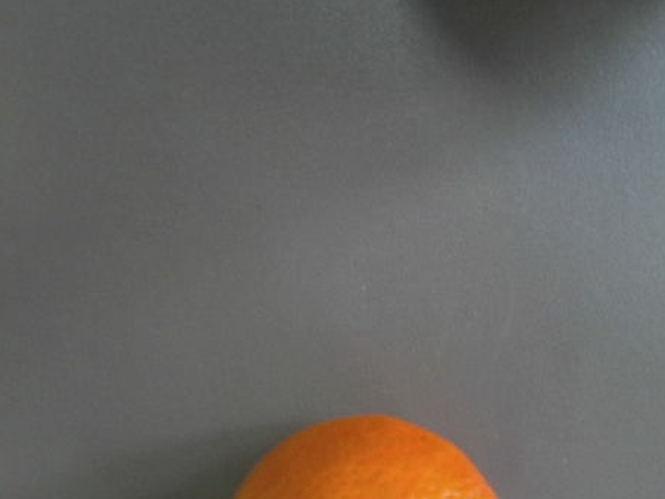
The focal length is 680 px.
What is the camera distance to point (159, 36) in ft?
0.605

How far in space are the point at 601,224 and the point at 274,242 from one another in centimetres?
9.1

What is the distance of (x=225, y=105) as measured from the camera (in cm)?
18.5

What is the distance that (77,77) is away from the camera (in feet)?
0.600

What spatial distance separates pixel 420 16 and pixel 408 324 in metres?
0.086

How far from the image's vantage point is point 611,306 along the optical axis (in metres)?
0.191

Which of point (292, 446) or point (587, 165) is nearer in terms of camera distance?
point (292, 446)

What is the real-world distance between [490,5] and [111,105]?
109 millimetres

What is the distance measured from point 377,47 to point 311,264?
0.063m

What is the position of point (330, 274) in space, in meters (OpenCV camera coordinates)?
(-0.001, 0.007, 0.186)

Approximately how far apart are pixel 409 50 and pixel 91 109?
8.9 cm

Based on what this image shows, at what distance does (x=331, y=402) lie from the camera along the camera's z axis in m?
0.186

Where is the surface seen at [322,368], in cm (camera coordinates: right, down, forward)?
(-0.3, 3.2, 18.6)

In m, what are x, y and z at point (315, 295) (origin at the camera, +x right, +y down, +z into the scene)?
(-0.005, 0.012, 0.186)

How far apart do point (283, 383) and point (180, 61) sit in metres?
0.092

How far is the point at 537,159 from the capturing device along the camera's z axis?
0.623 ft

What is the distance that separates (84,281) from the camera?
182 mm

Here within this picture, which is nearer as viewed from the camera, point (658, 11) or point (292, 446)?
point (292, 446)

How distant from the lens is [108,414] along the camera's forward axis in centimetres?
18.2

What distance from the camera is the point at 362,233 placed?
0.613 ft
